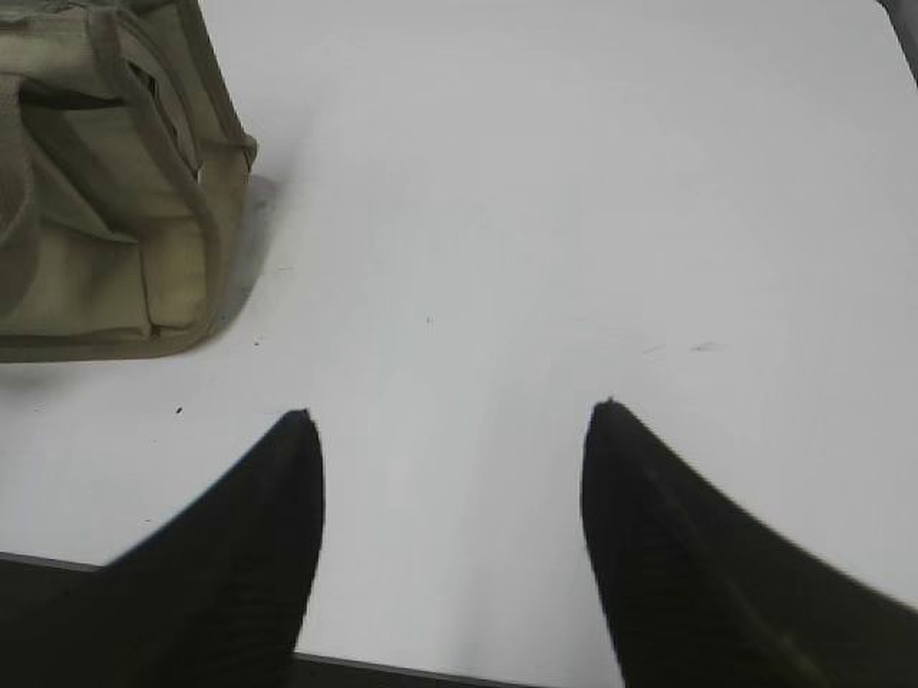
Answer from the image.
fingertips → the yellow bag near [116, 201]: 11.9 in
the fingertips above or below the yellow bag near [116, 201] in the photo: below
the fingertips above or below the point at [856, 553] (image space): above
